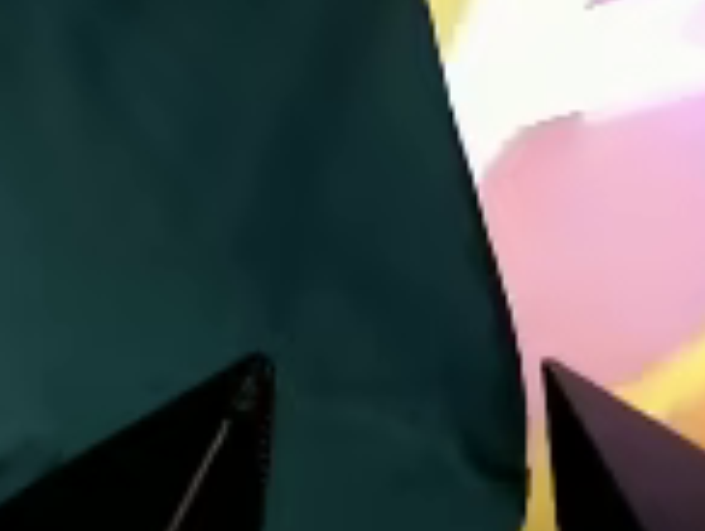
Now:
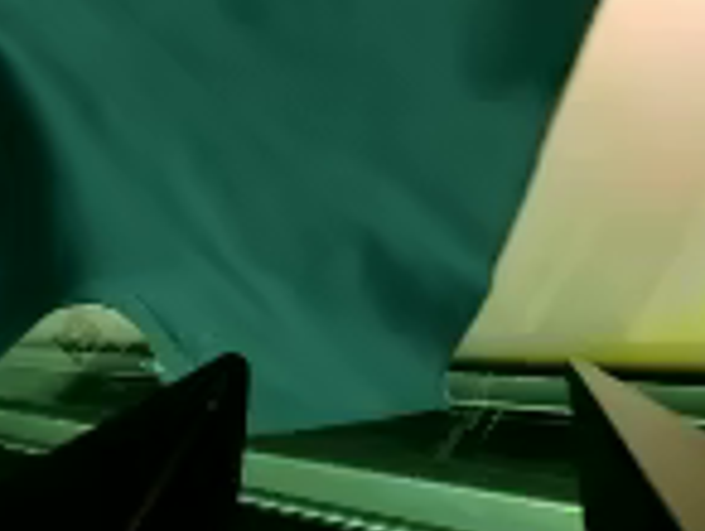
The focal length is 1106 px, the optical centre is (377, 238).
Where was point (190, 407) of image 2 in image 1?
on the gripper
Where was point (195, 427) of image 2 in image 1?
on the gripper
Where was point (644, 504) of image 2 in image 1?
on the gripper
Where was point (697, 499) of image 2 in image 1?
on the gripper
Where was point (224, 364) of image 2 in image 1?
on the gripper
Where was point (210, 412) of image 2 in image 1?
on the gripper
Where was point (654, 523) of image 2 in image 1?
on the gripper
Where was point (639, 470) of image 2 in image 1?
on the gripper
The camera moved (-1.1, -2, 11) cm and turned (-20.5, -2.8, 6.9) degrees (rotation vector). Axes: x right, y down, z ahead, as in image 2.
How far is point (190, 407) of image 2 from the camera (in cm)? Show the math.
Same point in image 1: it moves with the camera, so can't triangulate
Depth by eye ≈ 14.1 cm
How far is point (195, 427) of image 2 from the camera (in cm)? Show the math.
Same point in image 1: it moves with the camera, so can't triangulate
Depth by eye ≈ 13.7 cm
